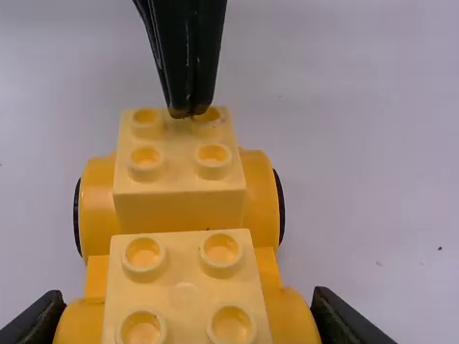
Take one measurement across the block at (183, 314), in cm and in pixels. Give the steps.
True span ≈ 3.2 cm
Edge pixels: (105, 314), (266, 314)
Span in the image = 266 − 105 = 161 px
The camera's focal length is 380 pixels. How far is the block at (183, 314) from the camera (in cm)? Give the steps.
Depth = focal length × true span ÷ span in the image = 380 × 3.2 ÷ 161 = 7.6 cm
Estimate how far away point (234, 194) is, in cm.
9.2
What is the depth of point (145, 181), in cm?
9.3
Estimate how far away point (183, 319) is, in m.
0.074
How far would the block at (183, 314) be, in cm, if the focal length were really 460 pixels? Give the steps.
Depth = focal length × true span ÷ span in the image = 460 × 3.2 ÷ 161 = 9.1 cm
